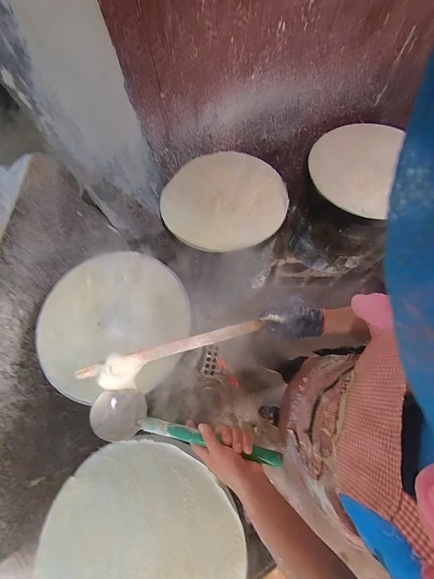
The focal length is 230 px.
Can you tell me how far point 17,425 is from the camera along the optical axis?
26.62 inches

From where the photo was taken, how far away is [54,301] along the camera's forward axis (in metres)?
0.612

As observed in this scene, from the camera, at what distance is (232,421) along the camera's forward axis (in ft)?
4.034

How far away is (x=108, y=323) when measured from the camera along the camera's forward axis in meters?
0.570

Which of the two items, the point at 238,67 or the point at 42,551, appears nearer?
the point at 42,551

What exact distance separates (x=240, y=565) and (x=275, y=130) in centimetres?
144.0

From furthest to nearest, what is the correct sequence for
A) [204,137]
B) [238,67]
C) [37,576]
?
[204,137]
[238,67]
[37,576]

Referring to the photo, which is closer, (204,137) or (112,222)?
(204,137)

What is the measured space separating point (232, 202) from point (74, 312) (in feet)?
1.754

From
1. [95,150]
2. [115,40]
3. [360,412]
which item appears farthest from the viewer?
[95,150]

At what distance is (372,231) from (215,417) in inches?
44.18

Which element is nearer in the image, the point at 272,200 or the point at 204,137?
the point at 272,200

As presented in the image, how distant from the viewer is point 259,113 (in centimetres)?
98.2

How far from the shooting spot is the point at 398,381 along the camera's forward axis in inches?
9.71

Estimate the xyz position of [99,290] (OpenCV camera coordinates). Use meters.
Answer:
(-0.306, 0.003, 0.599)

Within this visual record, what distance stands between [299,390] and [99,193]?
3.862 feet

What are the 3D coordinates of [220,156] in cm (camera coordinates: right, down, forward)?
(1.2, -43.0, 74.6)

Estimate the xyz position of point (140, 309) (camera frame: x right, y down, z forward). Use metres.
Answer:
(-0.196, 0.052, 0.588)

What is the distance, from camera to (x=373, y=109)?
1.138m

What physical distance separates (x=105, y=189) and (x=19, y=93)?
415 mm

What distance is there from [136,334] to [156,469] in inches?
11.34

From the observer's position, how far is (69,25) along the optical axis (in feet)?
1.936

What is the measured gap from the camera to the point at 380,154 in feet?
2.500
